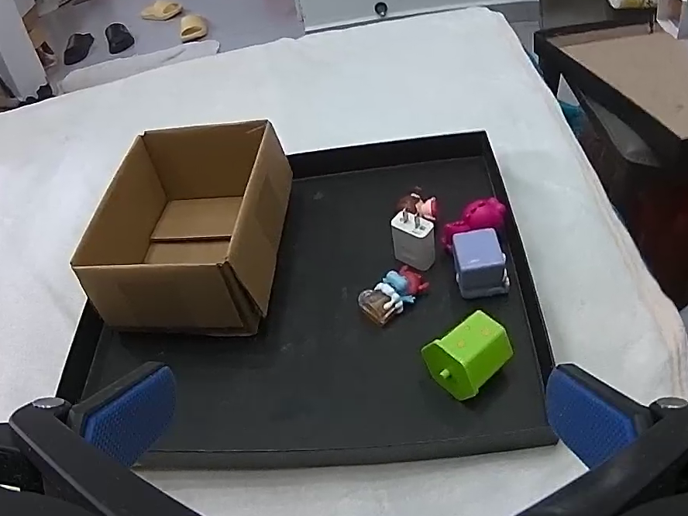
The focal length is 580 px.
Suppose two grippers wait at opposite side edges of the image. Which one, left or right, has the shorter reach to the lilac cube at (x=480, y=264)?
Right

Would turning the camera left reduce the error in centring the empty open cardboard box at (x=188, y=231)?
Yes

